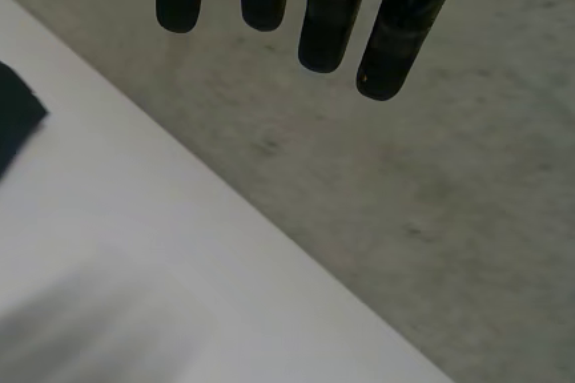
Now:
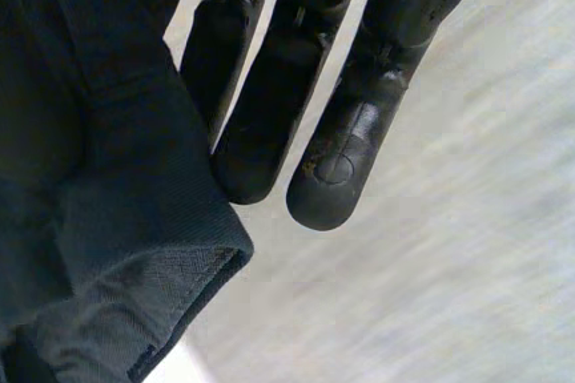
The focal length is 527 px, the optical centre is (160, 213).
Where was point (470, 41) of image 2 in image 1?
out of view
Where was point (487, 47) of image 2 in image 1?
out of view
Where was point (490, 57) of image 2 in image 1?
out of view
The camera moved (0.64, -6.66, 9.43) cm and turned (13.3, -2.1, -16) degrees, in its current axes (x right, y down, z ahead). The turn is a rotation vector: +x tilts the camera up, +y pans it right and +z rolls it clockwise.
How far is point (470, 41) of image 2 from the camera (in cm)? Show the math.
Same point in image 1: out of view, so can't triangulate
Depth ≈ 53.0 cm
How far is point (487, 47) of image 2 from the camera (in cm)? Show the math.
Same point in image 1: out of view, so can't triangulate
Depth ≈ 52.2 cm
